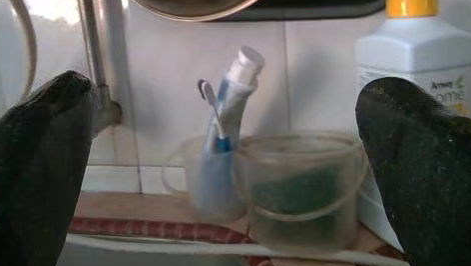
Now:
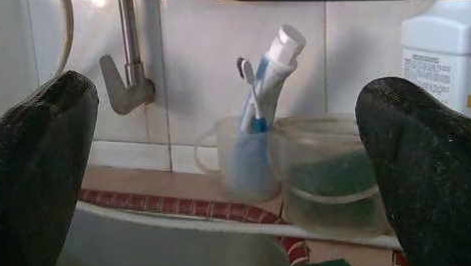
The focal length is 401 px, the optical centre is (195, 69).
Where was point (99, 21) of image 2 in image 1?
[63, 46]
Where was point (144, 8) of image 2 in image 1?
[108, 32]
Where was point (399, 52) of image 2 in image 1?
[354, 70]
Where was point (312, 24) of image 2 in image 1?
[271, 44]
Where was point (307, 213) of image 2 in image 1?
[272, 232]
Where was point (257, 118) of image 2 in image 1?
[221, 138]
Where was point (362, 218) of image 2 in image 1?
[324, 234]
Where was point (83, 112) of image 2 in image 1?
on the gripper
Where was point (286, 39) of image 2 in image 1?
[245, 60]
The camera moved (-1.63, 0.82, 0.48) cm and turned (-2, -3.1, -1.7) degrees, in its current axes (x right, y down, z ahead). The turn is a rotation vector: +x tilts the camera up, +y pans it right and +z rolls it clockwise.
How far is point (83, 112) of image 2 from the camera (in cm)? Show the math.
Same point in image 1: it moves with the camera, so can't triangulate
Depth ≈ 8.9 cm
